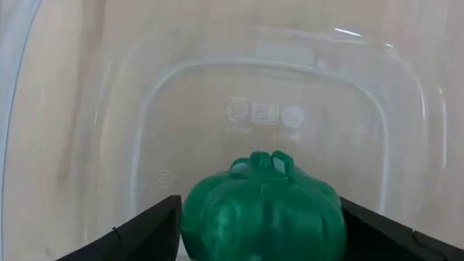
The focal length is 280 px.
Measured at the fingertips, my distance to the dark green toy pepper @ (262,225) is 35 millimeters.
